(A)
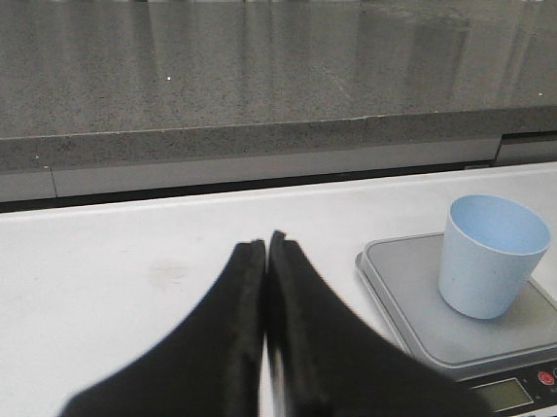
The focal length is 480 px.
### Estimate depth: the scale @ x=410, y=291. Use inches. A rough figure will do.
17 in

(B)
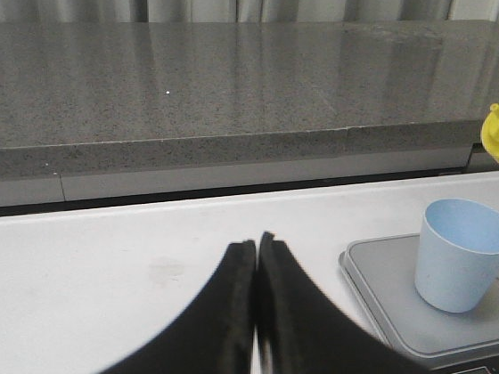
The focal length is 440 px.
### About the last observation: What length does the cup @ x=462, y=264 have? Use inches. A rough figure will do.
4 in

